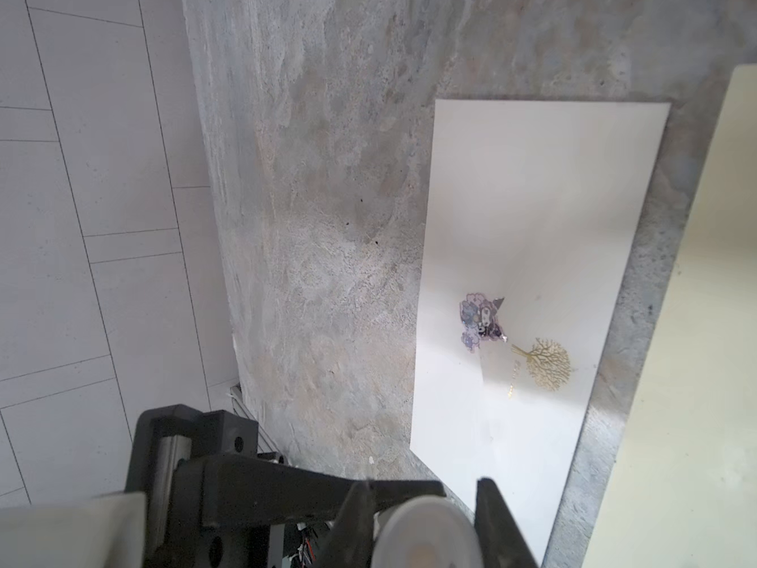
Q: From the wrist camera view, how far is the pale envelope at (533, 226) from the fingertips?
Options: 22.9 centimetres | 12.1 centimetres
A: 12.1 centimetres
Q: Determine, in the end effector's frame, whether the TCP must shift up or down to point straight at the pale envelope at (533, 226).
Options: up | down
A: up
